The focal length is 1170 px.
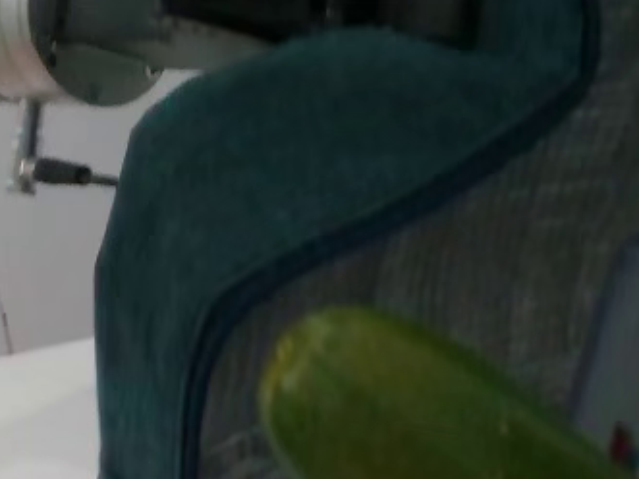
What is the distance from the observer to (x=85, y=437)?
0.647m

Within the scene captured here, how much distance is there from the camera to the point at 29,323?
1387 mm

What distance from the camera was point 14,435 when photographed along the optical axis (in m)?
0.659

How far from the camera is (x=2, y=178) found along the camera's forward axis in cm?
133.4

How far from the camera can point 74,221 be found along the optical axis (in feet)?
4.479

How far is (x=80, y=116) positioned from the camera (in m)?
1.328

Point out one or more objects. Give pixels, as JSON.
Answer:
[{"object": "cucumber", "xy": [450, 462]}]
